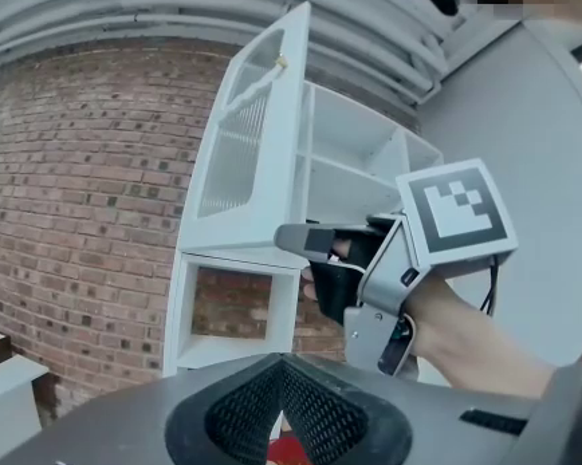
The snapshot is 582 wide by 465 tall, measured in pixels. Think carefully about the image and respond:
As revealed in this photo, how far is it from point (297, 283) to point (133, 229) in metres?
0.631

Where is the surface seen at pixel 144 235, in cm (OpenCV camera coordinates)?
(-53.7, -0.2, 63.9)

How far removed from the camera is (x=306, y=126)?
1.974 ft

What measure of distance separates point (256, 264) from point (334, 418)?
0.408m

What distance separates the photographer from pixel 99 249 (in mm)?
569

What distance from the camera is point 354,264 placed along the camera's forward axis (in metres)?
0.150

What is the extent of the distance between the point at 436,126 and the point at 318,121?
105.2cm

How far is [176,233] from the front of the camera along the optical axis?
26.79 inches

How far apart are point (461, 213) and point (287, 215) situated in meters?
0.156

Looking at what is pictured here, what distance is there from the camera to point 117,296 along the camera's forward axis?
1.834 ft

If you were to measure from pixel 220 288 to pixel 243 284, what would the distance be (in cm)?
8.6

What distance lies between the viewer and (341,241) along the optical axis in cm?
15.5

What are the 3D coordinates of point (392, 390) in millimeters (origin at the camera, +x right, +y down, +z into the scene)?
(41, 61, 62)

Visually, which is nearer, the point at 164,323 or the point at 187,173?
the point at 164,323

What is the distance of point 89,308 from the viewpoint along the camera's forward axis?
1.667 feet

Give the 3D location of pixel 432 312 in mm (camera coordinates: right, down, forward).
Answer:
(97, 52, 117)

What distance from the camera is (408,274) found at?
107 millimetres

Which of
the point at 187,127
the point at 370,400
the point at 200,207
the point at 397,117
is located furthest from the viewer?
the point at 397,117

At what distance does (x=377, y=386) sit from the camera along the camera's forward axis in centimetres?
6.6

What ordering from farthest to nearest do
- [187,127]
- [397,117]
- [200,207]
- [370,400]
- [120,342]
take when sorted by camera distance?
[397,117], [187,127], [120,342], [200,207], [370,400]

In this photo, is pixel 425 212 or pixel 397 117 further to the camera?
pixel 397 117

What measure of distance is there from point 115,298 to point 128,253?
0.170 metres

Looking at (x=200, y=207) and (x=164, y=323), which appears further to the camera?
(x=164, y=323)
